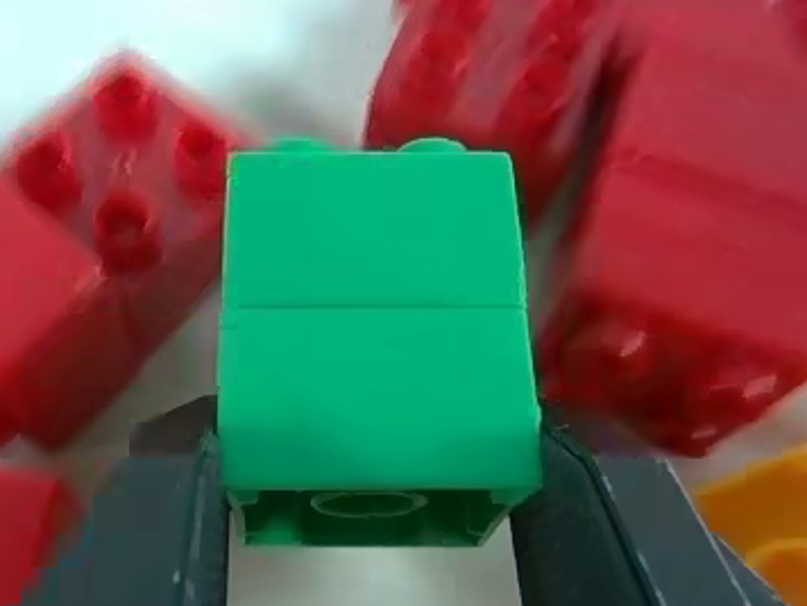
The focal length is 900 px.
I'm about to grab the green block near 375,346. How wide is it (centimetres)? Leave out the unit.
3.1

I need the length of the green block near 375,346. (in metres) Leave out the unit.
0.043

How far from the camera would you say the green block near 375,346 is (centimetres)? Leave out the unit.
8.8

